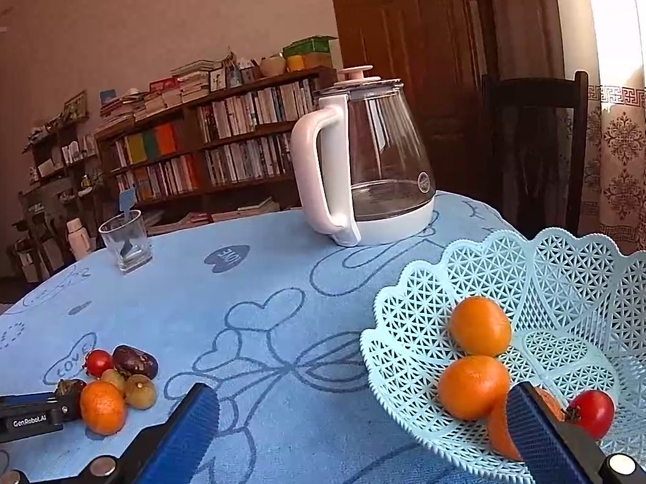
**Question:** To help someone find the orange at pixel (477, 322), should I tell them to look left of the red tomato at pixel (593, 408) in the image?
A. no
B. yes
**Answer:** B. yes

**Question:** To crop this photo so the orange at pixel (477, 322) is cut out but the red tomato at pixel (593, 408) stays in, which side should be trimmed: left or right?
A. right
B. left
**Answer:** B. left

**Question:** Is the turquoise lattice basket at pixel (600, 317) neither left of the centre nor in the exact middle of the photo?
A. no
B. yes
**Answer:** B. yes

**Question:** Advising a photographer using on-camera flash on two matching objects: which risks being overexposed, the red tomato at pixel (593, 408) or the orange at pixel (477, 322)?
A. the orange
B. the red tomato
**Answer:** B. the red tomato

